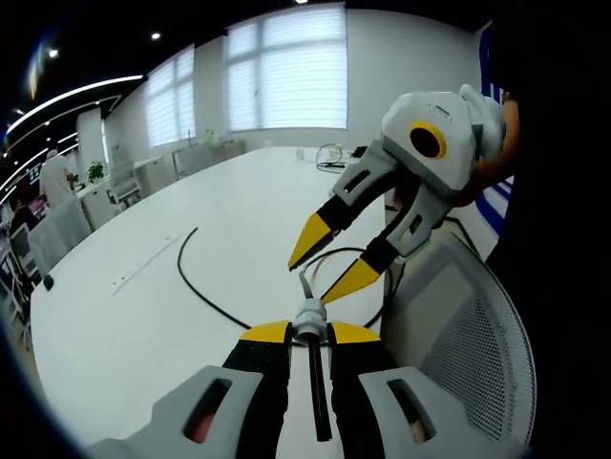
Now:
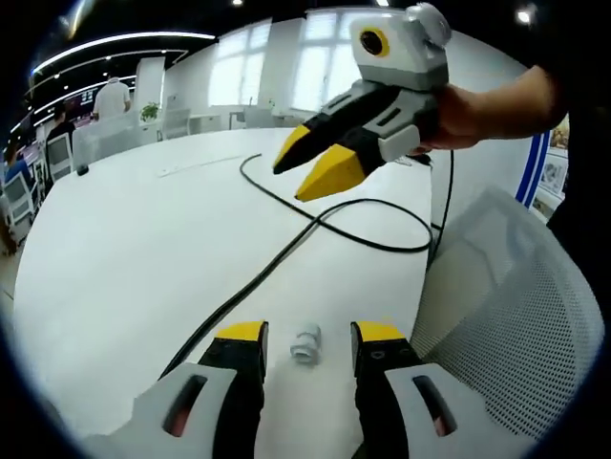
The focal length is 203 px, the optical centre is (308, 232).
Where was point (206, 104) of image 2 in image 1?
[148, 147]
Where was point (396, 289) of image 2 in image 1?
hidden
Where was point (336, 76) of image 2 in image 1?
[267, 88]
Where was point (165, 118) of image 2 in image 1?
[112, 173]
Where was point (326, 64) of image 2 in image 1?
[254, 78]
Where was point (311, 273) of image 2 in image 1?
hidden
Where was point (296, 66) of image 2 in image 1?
[225, 87]
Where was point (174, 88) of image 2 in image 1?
[115, 137]
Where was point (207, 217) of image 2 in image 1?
[166, 349]
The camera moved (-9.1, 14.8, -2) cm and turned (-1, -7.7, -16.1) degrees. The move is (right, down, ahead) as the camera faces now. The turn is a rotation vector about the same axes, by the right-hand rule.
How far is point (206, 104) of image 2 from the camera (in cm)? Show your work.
Match in image 1: (148, 147)
Lens distortion: too large to triangulate
Depth by eye ≈ 389.0 cm
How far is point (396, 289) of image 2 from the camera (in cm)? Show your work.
Match in image 1: hidden, so can't triangulate
Depth by eye ≈ 23.1 cm
